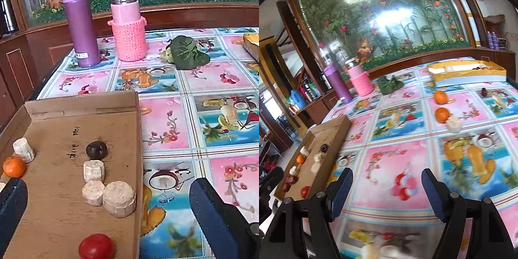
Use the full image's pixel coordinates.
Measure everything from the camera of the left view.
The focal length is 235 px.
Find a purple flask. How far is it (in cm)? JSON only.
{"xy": [79, 27], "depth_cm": 54.1}
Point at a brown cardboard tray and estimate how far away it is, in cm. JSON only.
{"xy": [48, 245], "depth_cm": 21.0}
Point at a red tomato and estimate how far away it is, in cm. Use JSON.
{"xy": [96, 249], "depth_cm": 17.7}
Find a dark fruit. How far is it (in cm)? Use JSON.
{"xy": [96, 149], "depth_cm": 29.6}
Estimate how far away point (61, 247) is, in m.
0.206
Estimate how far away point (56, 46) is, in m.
1.471
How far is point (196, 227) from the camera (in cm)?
20.2
